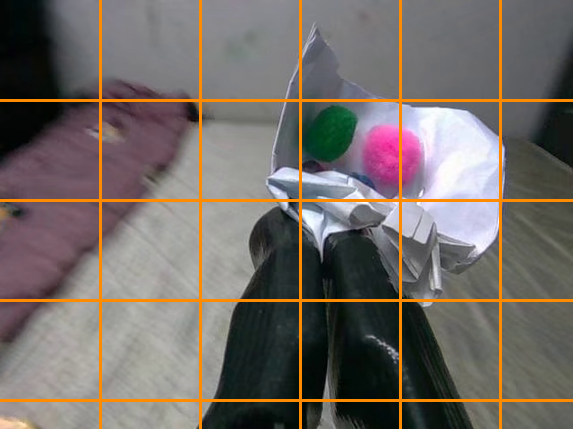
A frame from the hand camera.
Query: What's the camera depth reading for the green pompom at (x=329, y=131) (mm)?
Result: 122 millimeters
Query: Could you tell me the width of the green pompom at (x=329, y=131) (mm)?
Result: 16 millimeters
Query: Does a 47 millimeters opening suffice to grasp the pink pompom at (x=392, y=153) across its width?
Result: yes
